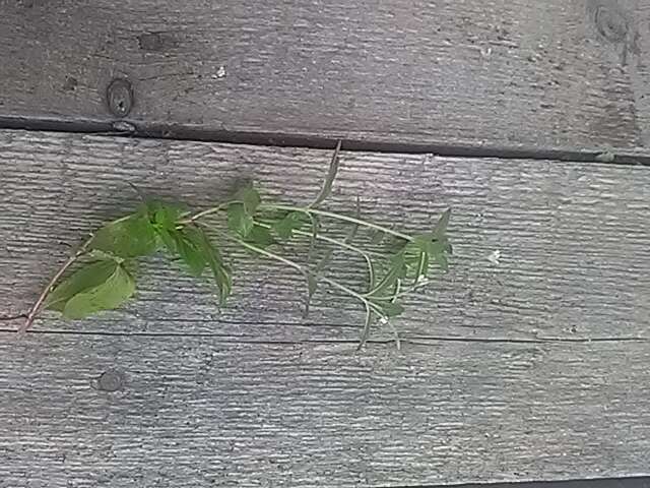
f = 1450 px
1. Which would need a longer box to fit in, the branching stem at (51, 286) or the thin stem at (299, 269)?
The thin stem.
